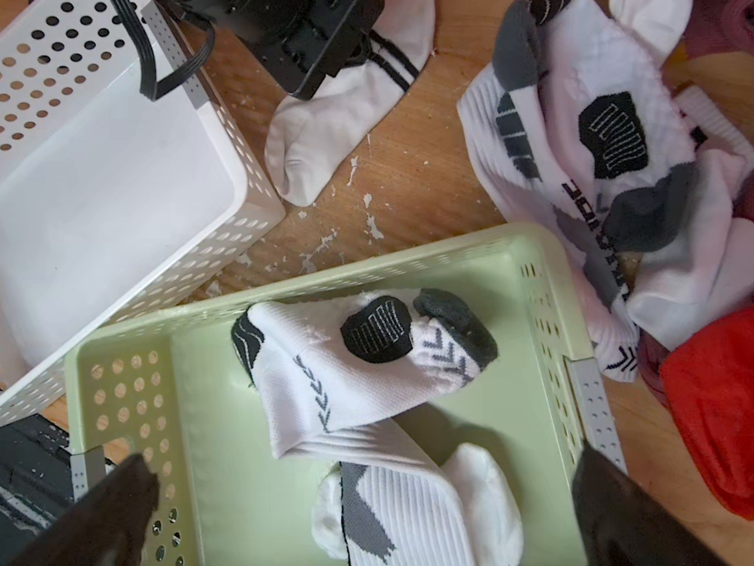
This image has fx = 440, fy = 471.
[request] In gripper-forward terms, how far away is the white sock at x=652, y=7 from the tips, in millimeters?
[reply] Roughly 217 mm.
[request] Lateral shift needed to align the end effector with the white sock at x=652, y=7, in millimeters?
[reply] Right by 164 mm.
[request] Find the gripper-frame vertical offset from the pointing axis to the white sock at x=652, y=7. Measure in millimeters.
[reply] Up by 82 mm.
